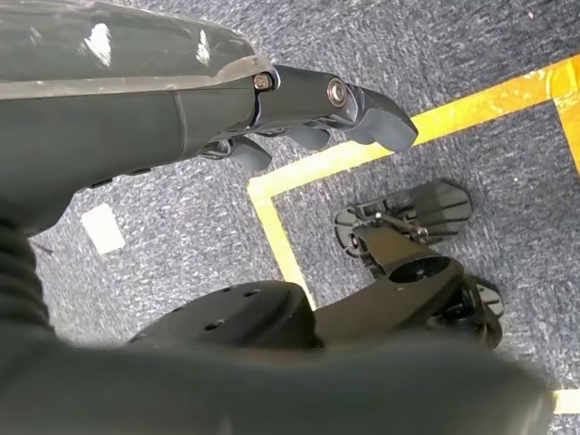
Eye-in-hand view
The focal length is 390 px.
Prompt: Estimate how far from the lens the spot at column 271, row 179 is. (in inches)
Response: 32.1in

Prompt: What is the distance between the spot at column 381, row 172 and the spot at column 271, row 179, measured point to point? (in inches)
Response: 9.2in

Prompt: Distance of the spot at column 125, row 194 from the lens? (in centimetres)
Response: 105.4cm

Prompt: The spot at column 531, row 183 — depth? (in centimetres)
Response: 57.6cm

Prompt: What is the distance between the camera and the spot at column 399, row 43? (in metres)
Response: 0.641m

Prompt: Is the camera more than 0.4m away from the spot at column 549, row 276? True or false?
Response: True

